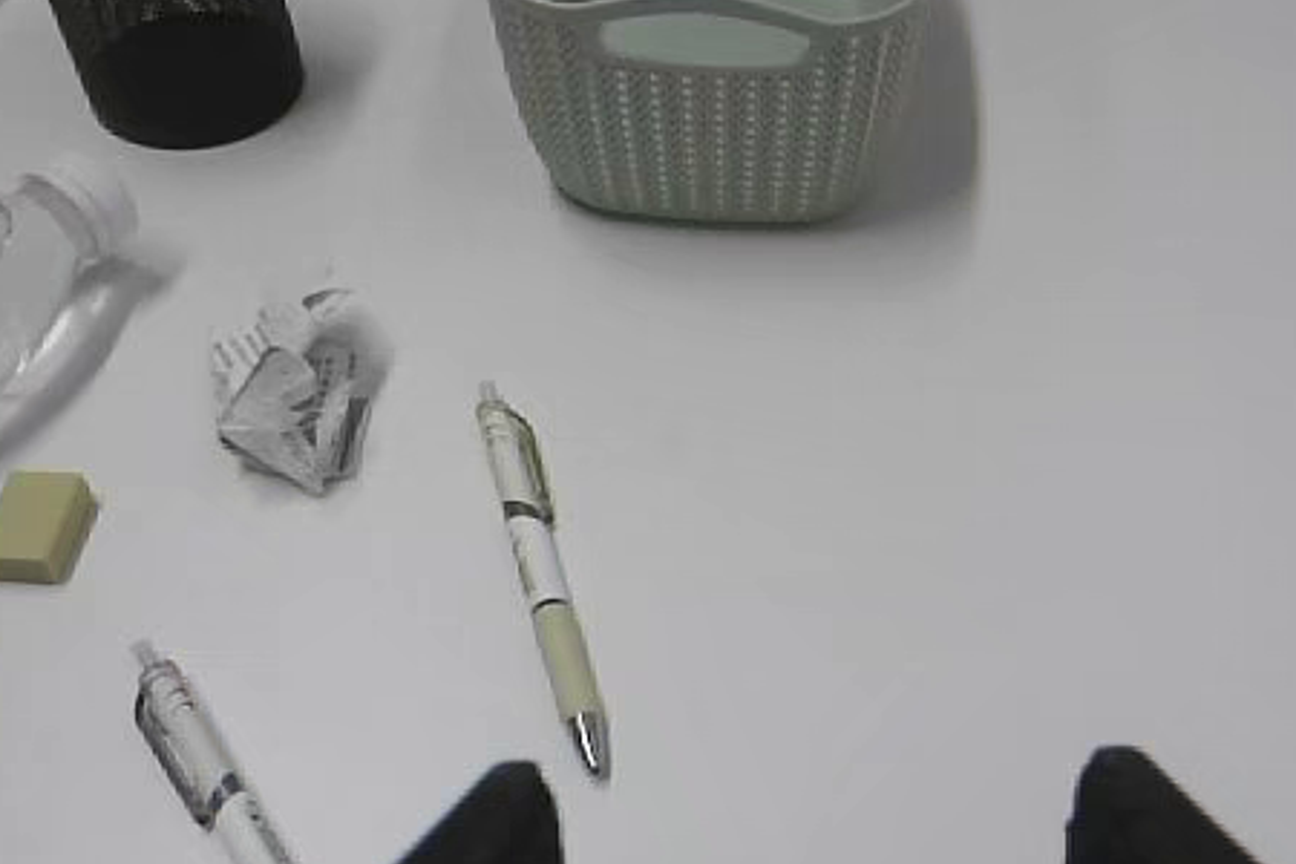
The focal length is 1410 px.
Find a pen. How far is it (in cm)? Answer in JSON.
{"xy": [540, 577], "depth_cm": 40.5}
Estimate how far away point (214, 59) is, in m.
0.51
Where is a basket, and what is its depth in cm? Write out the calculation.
Pixel: (704, 82)
Edges: (508, 80), (902, 80)
Size in pixels = 902 − 508 = 394 px
True size ≈ 13.0 cm
Depth = focal length × true size ÷ size in pixels = 1410 × 13.0 ÷ 394 = 46.5 cm
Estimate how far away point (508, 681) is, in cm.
39.4
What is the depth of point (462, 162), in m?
0.53
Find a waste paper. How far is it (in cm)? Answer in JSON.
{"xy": [295, 398], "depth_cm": 43.9}
